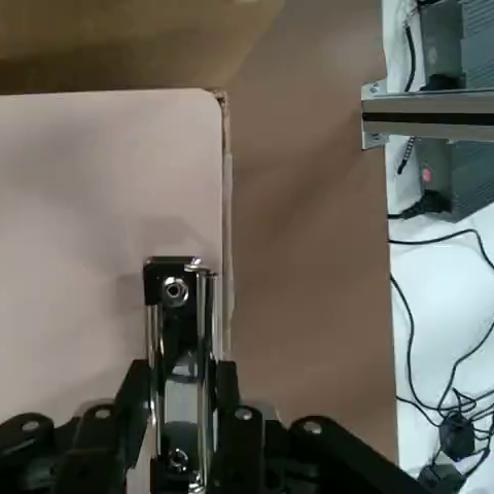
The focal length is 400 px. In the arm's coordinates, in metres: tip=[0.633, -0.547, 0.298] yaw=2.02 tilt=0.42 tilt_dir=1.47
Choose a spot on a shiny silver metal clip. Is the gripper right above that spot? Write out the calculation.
Shiny silver metal clip: pixel (180, 369)
Spot straight below the gripper: (185, 382)
Error right in the picture ≈ -0.004 m
Error up in the picture ≈ 0.012 m
Picture right, in the arm's axes = (cos(yaw), sin(yaw)) = (cos(2.02), sin(2.02)) = (-0.434, 0.901)
Picture up, in the arm's axes = (-sin(yaw), cos(yaw)) = (-0.901, -0.434)
Move = error right × picture right + error up × picture up = -0.004 × (-0.434, 0.901) + 0.012 × (-0.901, -0.434) = (-0.009, -0.009) m
New position = tip + move = (0.633, -0.547) + (-0.009, -0.009) = (0.624, -0.556) m
Distance to move = √((-0.009)² + (-0.009)²) = 0.013 m
Lined up (within 0.02 m)? 0.013 < 0.02, so yes
